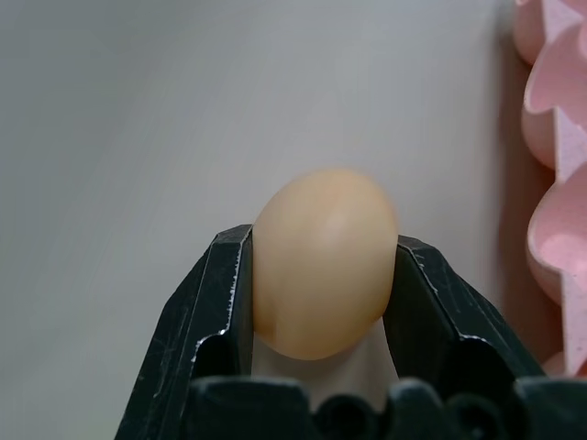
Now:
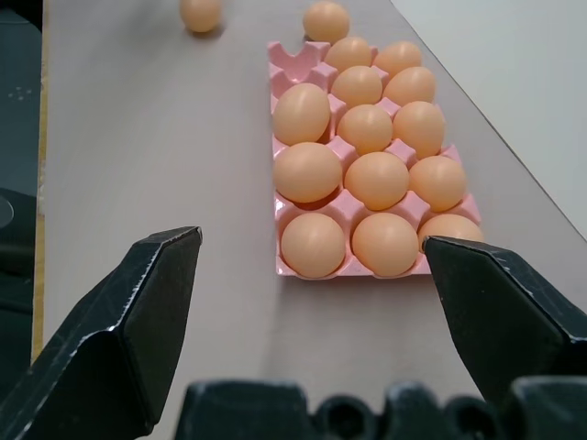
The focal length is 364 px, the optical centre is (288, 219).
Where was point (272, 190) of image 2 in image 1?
hidden
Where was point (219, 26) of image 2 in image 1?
out of view
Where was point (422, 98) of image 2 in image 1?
out of view
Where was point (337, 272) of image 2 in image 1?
out of view
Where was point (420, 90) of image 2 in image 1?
out of view
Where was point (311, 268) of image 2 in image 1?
out of view
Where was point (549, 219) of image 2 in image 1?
out of view
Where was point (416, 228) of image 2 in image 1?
out of view
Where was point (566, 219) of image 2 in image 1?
out of view
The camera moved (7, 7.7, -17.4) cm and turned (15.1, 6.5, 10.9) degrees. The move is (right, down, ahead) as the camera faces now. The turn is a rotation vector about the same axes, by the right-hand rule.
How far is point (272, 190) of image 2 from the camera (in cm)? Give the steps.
In image 1: hidden, so can't triangulate
Depth by eye ≈ 27.8 cm
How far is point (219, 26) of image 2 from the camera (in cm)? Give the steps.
In image 1: out of view, so can't triangulate
Depth by eye ≈ 39.1 cm
